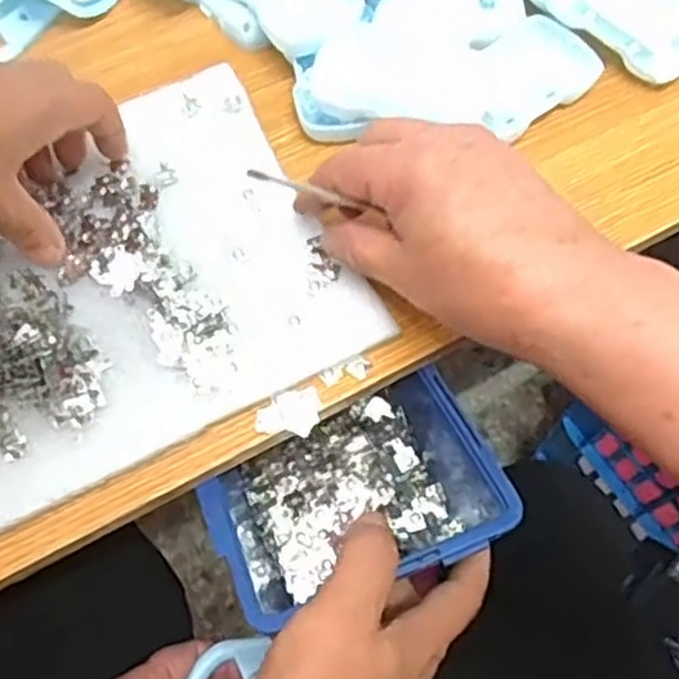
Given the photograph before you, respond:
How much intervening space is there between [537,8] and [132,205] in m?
0.255

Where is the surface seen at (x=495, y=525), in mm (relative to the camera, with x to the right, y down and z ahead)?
(63, 75, 328)

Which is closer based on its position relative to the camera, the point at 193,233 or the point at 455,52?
the point at 193,233

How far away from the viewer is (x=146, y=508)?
341mm

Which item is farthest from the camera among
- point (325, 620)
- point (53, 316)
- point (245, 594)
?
point (53, 316)

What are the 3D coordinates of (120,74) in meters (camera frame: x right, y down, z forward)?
(-0.123, -0.149, 0.438)

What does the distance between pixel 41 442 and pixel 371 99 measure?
23.4 cm

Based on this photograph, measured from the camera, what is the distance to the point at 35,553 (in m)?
0.328

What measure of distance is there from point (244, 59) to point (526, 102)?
16.1 centimetres

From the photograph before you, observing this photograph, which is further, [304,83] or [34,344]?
[304,83]

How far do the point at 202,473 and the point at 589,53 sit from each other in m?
0.302

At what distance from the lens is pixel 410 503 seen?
394 mm

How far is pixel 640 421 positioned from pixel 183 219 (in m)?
0.228

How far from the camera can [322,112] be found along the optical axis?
415 millimetres

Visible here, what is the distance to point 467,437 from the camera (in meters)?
0.366

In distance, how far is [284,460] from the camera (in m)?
0.411

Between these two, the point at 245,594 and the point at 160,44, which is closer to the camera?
the point at 245,594

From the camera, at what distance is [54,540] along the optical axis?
1.085 ft

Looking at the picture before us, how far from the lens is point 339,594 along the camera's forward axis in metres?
0.293

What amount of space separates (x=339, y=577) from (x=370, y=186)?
15.4cm

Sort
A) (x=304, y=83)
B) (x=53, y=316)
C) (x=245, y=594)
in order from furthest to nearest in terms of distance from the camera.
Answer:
1. (x=304, y=83)
2. (x=53, y=316)
3. (x=245, y=594)

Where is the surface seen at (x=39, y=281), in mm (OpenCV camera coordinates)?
(-143, -28, 372)

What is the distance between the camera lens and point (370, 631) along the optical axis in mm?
291
